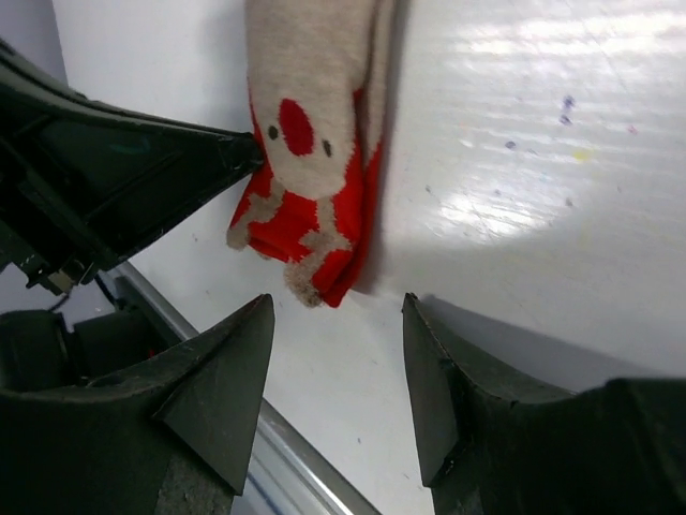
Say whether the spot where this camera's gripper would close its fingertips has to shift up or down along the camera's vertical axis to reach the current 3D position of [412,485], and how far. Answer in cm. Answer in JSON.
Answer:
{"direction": "down", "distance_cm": 7.6}

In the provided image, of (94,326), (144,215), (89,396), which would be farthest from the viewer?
(94,326)

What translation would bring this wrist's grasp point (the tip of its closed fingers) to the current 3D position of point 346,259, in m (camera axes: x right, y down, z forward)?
(0.003, -0.017, 0.007)

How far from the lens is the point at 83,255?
0.17m

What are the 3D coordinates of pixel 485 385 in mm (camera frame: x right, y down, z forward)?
(23, 23, 73)

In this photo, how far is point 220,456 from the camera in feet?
0.30

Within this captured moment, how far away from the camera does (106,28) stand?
366mm

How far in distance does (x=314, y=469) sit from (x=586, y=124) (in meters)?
0.21

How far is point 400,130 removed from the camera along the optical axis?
0.456ft

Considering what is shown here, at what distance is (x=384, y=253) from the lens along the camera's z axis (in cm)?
15.7

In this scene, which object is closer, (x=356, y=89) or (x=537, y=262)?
(x=537, y=262)

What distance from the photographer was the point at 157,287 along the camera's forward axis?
1.346 ft

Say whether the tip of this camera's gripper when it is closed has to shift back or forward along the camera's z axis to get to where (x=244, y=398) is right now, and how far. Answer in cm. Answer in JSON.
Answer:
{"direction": "back", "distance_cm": 3.8}

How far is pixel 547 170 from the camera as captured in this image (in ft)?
0.35

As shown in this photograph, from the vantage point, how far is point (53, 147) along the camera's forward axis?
0.17 metres

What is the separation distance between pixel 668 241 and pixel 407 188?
0.244ft

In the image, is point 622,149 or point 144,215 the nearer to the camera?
point 622,149

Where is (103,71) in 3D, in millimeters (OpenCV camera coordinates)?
(-241, -178, 404)

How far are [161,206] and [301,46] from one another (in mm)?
95

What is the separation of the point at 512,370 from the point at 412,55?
9.7cm

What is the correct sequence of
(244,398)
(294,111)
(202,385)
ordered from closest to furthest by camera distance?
1. (202,385)
2. (244,398)
3. (294,111)

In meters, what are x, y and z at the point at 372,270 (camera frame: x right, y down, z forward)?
(0.008, 0.006, 0.164)

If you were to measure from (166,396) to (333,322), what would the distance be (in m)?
0.12

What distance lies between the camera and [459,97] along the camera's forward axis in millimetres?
120

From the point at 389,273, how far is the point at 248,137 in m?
0.10

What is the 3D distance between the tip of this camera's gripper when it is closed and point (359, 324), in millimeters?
30

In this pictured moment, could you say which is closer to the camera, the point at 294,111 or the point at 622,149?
the point at 622,149
